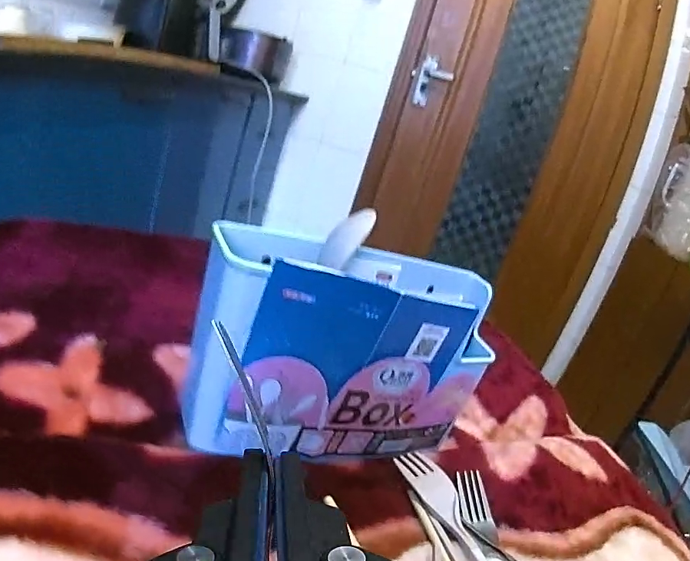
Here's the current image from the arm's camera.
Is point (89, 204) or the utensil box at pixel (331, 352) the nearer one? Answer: the utensil box at pixel (331, 352)
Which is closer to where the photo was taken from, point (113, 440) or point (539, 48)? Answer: point (113, 440)
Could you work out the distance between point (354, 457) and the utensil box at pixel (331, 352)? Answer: 0.089 m
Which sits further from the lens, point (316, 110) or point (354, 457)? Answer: point (316, 110)
